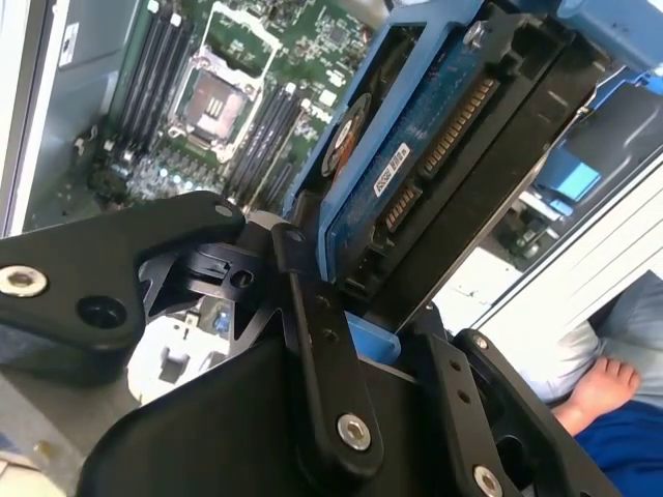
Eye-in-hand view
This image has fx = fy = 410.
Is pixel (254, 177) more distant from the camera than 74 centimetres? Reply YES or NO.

NO

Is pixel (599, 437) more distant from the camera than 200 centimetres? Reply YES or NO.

NO

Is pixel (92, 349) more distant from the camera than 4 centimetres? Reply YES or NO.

YES

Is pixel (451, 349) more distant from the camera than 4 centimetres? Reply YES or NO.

YES

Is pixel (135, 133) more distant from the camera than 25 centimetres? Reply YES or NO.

YES

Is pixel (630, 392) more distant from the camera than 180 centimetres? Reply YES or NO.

NO

